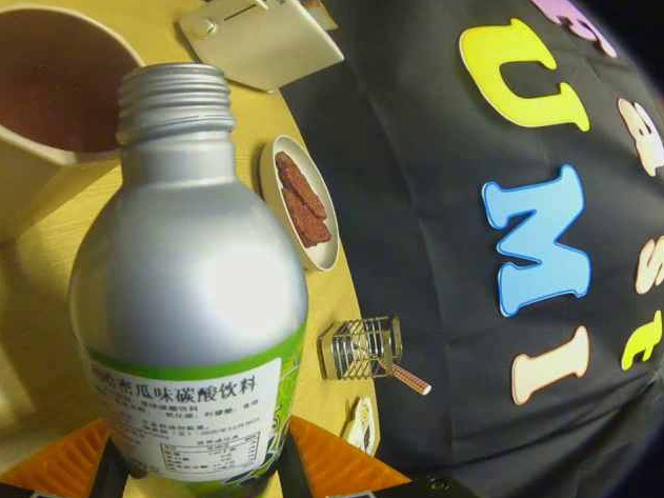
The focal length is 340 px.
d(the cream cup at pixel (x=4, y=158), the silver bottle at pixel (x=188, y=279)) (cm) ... 7.4
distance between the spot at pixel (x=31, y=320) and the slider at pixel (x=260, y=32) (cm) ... 41.5
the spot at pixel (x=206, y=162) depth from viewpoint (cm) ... 7.3
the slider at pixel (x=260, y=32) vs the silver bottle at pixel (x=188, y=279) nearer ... silver bottle
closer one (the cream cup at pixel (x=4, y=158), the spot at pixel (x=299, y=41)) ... cream cup at pixel (x=4, y=158)
